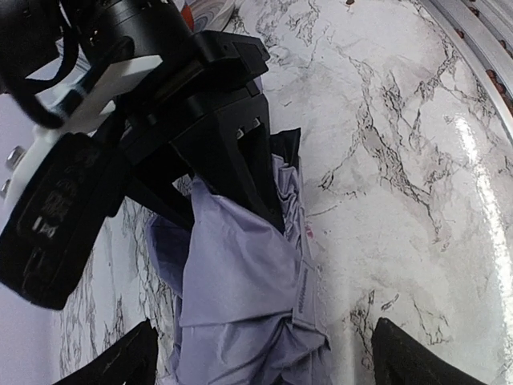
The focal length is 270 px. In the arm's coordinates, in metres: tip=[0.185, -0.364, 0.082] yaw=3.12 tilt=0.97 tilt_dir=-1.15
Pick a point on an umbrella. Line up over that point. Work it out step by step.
Umbrella: at (241, 277)
Going straight down, the gripper lands at: (264, 338)
Gap right in the picture ≈ -0.009 m
Gap up in the picture ≈ 0.025 m
Picture right, in the arm's axes = (cos(yaw), sin(yaw)) = (cos(3.12), sin(3.12)) = (-1.000, 0.022)
Picture up, in the arm's axes = (-sin(yaw), cos(yaw)) = (-0.022, -1.000)
Move = gap right * picture right + gap up * picture up = -0.009 * (-1.000, 0.022) + 0.025 * (-0.022, -1.000) = (0.008, -0.025) m
Target = tip + move = (0.185, -0.364) + (0.008, -0.025) = (0.193, -0.389) m
Distance to move = sqrt(0.008^2 + (-0.025)^2) = 0.026 m
Lined up already (within 0.02 m)? 0.026 >= 0.02, so no
